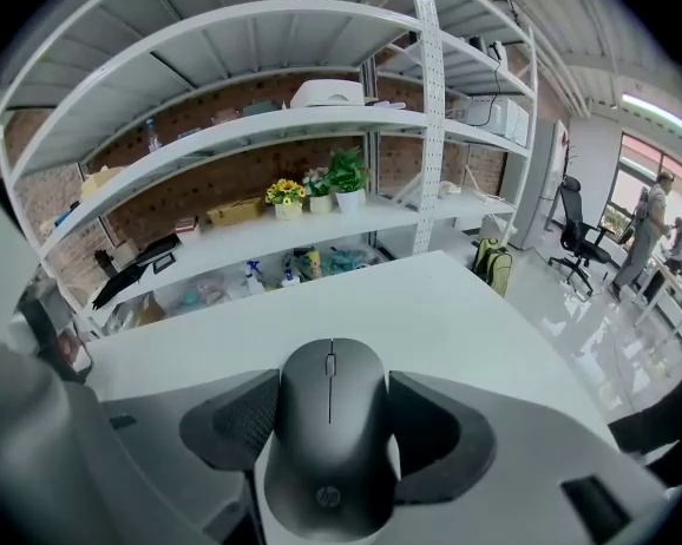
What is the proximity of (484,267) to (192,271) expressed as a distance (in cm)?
162.2

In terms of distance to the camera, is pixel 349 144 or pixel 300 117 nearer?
pixel 300 117

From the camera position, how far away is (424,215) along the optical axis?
2.596 ft

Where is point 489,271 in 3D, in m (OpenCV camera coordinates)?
(0.970, -0.014, 0.985)

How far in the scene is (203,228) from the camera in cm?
89.4

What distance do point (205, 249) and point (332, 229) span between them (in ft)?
1.878

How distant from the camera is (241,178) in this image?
97.9 cm

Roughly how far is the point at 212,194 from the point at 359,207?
0.936 metres

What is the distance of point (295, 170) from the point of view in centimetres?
106.7

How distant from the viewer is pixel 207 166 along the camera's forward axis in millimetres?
856

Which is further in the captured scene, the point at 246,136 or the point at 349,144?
the point at 349,144

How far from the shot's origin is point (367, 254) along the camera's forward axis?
3.977 feet

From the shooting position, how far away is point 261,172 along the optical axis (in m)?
1.004

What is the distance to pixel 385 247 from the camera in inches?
54.97

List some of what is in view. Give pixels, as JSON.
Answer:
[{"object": "dark grey mouse", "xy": [327, 447]}]

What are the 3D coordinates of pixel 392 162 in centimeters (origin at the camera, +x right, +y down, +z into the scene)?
(39.6, -85.0, 123.7)

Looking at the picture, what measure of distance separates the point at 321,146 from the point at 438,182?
2.503 feet

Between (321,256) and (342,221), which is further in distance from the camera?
(321,256)
